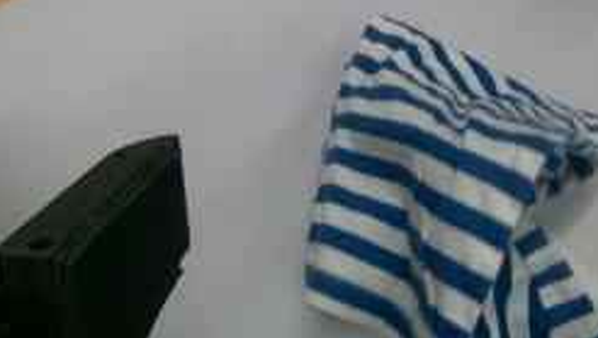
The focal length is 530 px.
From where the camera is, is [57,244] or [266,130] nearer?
[57,244]

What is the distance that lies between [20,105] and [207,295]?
0.543ft

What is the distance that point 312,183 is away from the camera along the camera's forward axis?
0.959 ft

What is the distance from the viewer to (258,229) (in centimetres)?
28.2

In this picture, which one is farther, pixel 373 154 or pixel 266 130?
pixel 266 130

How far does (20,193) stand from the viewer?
0.30m

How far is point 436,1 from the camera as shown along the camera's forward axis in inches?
13.91

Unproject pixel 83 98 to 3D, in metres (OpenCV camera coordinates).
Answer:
(-0.127, -0.043, 0.325)

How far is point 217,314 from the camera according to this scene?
263 millimetres

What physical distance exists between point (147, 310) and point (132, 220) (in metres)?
0.01

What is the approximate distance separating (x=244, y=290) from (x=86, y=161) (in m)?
0.12

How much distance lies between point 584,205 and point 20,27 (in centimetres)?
36.3

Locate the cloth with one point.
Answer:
[443, 203]

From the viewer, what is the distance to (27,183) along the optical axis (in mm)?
301

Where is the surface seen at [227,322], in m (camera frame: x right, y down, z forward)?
(-0.033, 0.072, 0.261)

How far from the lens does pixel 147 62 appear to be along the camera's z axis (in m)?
0.34

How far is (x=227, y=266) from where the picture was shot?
273 mm

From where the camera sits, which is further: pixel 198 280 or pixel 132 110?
pixel 132 110
